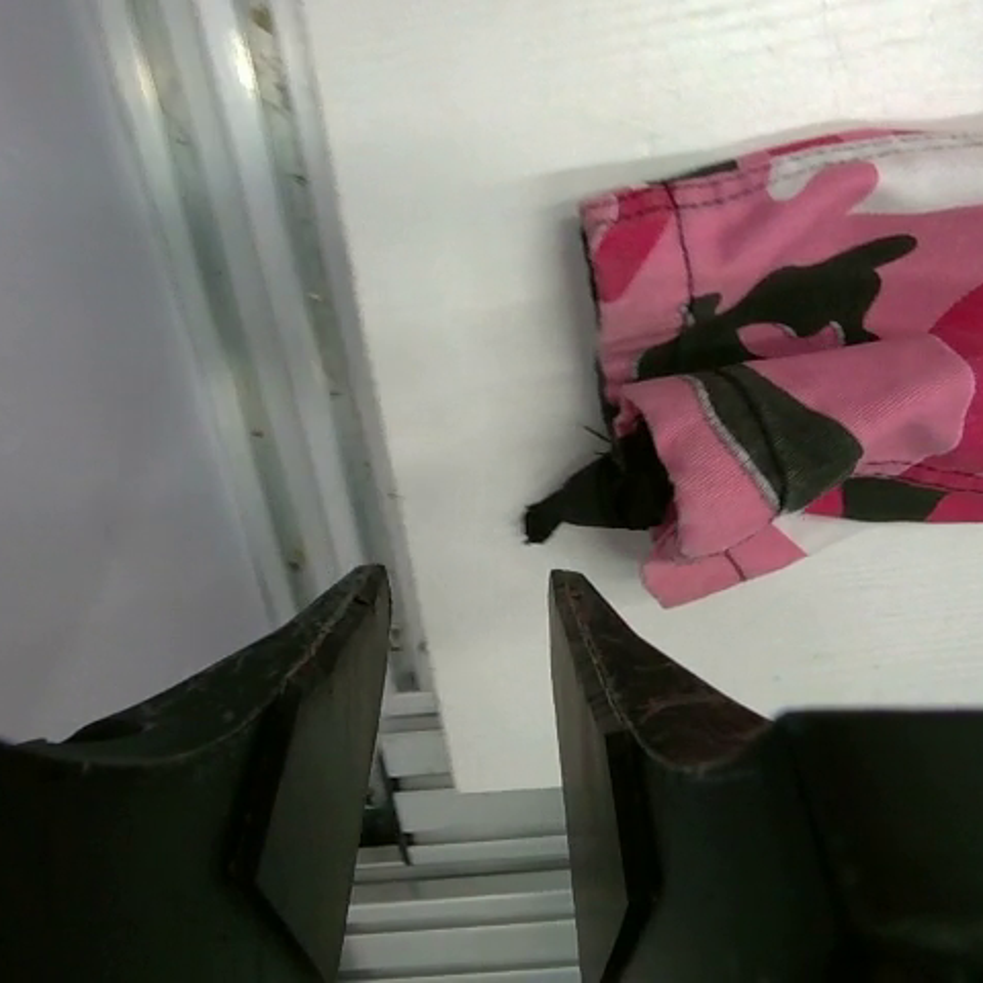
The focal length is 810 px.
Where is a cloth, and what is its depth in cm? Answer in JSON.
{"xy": [871, 326], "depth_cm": 20.1}
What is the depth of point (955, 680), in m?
0.26
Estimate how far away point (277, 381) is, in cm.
22.9
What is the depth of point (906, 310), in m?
0.20
